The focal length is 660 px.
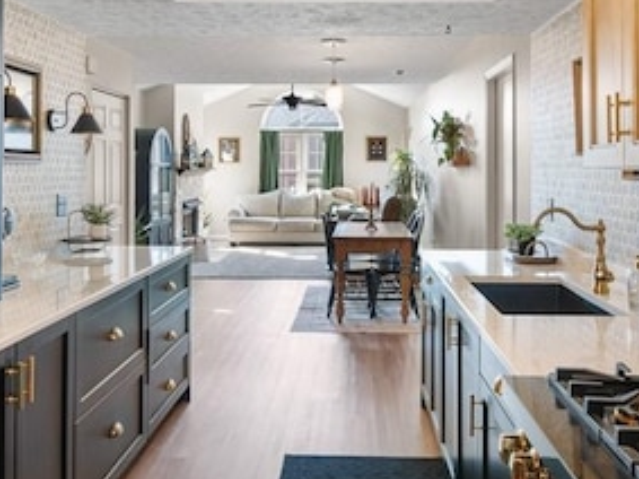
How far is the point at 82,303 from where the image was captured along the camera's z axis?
221 cm

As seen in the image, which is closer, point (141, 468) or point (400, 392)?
point (141, 468)

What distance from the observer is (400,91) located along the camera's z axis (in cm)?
1108

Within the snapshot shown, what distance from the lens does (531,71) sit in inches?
162

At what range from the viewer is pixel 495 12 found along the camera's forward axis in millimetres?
3318

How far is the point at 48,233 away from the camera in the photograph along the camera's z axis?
3386mm

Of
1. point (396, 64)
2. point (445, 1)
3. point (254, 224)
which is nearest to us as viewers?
point (445, 1)

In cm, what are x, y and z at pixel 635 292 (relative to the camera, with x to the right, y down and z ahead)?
(98, 16, 204)

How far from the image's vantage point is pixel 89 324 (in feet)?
7.52

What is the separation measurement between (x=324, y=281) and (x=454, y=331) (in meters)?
5.17

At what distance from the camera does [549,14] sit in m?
3.34

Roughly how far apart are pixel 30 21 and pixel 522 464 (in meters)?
3.07

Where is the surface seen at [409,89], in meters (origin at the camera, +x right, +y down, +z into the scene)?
(1.49, -2.50, 10.56)

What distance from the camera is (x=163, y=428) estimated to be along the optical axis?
3354 mm

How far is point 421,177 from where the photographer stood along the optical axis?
9385 mm

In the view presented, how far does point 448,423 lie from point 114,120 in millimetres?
3516

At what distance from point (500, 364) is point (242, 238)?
385 inches

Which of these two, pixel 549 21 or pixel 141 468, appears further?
pixel 549 21

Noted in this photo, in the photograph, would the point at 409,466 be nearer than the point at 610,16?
No

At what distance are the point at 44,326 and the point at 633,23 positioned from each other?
1.83 meters

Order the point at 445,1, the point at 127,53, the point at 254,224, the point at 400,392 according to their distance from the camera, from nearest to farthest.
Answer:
the point at 445,1 < the point at 400,392 < the point at 127,53 < the point at 254,224

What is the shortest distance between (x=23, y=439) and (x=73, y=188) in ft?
6.75

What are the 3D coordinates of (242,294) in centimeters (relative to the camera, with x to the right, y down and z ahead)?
(-77, 53, 675)
